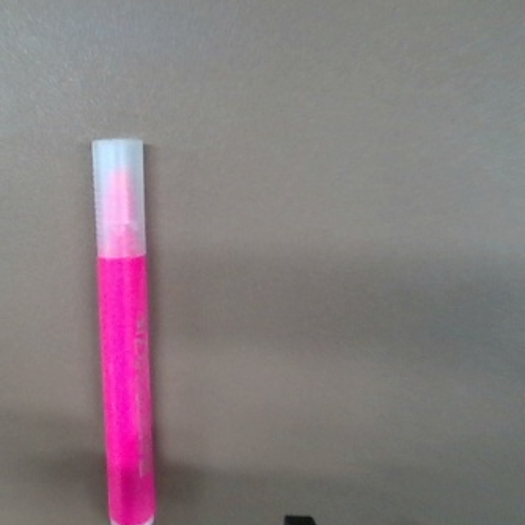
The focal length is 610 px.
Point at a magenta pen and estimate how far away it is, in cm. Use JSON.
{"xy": [118, 172], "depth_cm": 18.3}
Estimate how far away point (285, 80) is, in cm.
18.4
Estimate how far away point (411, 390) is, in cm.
20.4
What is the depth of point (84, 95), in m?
0.19
